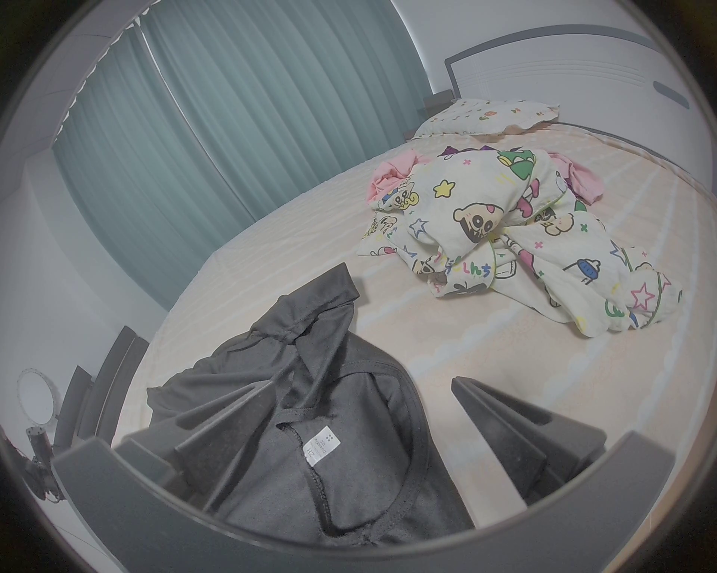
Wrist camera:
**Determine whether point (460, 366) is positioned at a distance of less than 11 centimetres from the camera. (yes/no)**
no

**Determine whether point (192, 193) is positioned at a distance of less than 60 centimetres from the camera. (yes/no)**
no

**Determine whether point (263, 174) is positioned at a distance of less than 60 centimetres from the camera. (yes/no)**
no

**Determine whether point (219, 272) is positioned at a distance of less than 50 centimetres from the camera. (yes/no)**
no

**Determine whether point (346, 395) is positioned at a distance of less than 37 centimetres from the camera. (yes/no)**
yes

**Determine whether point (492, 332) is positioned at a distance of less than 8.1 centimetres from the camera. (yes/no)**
no

